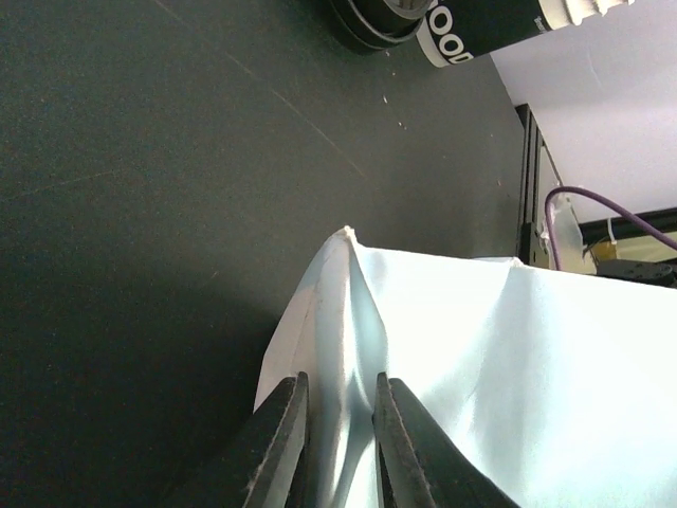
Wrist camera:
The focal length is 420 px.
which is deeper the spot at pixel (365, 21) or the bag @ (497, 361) The spot at pixel (365, 21).
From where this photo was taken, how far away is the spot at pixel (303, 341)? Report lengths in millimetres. 101 mm.
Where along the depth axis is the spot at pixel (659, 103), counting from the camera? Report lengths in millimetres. 544 mm.
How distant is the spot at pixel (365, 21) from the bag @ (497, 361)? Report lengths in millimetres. 211 mm.
